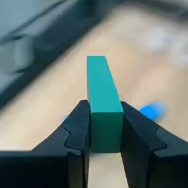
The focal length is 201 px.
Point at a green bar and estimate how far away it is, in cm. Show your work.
Location: (105, 103)
Endpoints: (89, 105), (121, 103)
Apparent size = √((121 − 89)² + (105 − 103)²) = 32 px
True size ≈ 1.5 cm
Depth = focal length × true size / apparent size = 201 × 1.5 / 32 = 9.4 cm
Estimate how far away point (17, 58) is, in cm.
162.4
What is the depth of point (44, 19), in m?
2.026
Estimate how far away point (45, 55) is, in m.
0.381
